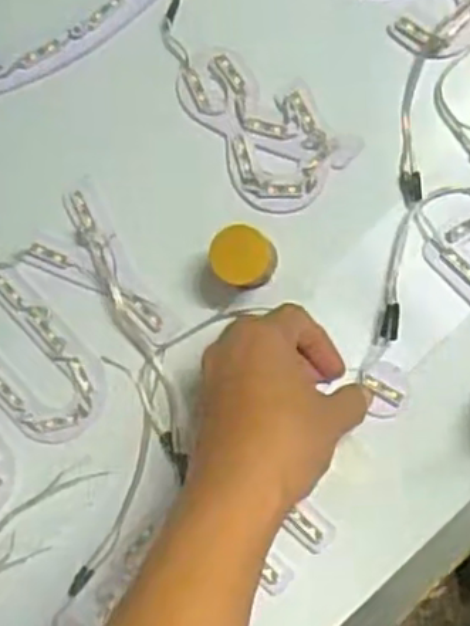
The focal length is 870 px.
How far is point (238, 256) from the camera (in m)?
0.48
